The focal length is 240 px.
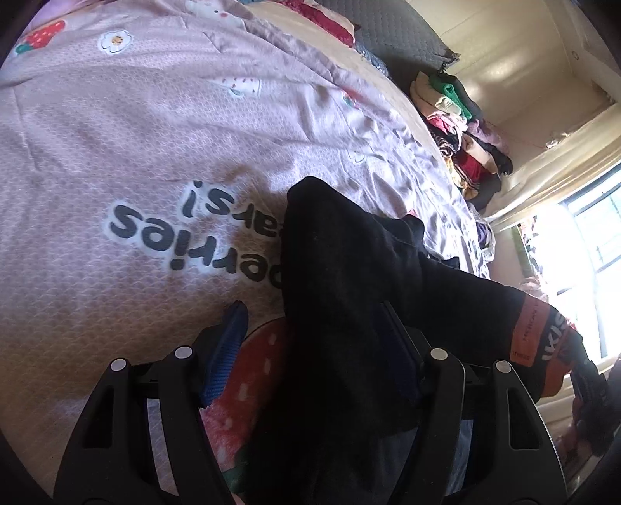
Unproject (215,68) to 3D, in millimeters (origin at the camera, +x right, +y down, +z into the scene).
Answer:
(-91, -172, 170)

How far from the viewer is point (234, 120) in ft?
0.516

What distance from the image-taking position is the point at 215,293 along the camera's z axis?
10.9cm

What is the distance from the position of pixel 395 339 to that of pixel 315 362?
0.040 m

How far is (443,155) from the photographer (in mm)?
1324

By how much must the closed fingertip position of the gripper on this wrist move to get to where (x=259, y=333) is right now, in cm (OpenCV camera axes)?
(-2.6, 1.0, -1.4)

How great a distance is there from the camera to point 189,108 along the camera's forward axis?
13.2 cm

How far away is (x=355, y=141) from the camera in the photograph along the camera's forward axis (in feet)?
0.953

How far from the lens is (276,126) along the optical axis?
0.619ft

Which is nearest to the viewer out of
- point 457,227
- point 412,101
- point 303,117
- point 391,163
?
point 303,117

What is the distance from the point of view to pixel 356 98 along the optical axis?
375 millimetres

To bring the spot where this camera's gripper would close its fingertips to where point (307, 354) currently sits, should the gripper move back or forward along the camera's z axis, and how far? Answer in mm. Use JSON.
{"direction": "back", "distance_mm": 22}

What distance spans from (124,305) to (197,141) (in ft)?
0.347

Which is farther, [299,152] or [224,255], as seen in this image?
[299,152]

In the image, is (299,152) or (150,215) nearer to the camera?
(150,215)

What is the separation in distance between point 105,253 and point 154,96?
0.111 meters

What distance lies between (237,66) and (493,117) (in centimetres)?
276.1

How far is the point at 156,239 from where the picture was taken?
0.323ft

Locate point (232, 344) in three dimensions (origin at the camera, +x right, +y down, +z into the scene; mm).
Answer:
(-31, 39, 88)

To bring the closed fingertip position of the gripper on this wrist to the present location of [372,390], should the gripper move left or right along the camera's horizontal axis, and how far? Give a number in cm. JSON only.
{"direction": "right", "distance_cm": 3.2}

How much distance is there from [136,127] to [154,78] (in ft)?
0.186

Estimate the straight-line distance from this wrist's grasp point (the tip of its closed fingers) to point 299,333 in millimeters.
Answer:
18

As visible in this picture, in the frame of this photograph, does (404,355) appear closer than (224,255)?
Yes

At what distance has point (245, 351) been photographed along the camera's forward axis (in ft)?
0.354

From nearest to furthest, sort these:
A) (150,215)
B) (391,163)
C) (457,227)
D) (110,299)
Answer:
(110,299)
(150,215)
(391,163)
(457,227)

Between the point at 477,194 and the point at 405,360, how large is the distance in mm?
2032

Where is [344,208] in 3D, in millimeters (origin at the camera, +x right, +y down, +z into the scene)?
(21, -24, 143)
